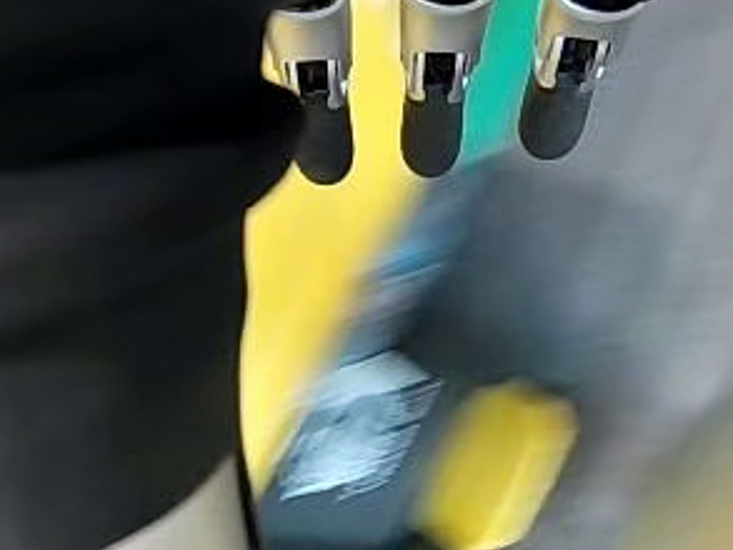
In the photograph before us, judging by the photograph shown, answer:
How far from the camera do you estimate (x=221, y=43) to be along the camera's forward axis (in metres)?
0.059

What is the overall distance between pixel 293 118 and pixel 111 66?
0.019 meters

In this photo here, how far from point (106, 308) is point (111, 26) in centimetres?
2.2

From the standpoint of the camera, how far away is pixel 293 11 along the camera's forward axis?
0.123 meters

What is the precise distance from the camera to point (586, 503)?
22.94 inches

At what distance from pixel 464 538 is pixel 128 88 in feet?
1.829

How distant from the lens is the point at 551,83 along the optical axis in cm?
14.7

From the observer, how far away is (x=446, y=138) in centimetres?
16.5

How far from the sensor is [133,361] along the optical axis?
0.064 meters

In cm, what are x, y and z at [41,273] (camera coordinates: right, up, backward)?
(-2.3, 0.0, -5.6)

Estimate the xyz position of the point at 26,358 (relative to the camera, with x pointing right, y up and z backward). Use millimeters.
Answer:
(-26, -6, -59)

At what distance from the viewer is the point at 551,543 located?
1.929 ft

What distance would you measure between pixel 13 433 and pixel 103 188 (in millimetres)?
22

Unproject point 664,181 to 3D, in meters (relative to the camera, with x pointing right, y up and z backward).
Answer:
(0.248, 0.078, -0.616)

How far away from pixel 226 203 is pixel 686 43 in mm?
669

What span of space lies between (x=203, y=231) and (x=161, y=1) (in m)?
0.019

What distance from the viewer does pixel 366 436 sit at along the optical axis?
417 mm

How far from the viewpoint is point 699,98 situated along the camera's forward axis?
617mm
